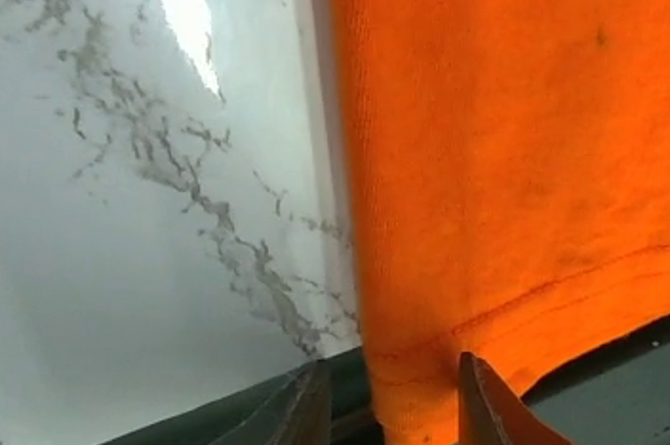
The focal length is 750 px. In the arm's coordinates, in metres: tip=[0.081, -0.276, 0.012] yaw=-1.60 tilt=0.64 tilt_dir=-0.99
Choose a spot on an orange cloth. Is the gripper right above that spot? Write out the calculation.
Orange cloth: pixel (638, 50)
Where the gripper would land: (388, 379)
Offset right in the image ≈ 0.055 m
Offset up in the image ≈ 0.059 m
Image right, in the arm's axes = (cos(yaw), sin(yaw)) = (cos(-1.60), sin(-1.60)) = (-0.029, -1.000)
Image up, in the arm's axes = (-sin(yaw), cos(yaw)) = (1.000, -0.029)
Move = offset right · image right + offset up · image up = 0.055 · (-0.029, -1.000) + 0.059 · (1.000, -0.029) = (0.057, -0.057) m
Goal = tip + move = (0.081, -0.276) + (0.057, -0.057) = (0.138, -0.333) m
Length of the move = √(0.057² + (-0.057)²) = 0.081 m
Lined up (within 0.02 m)? 0.081 ≥ 0.02, so no
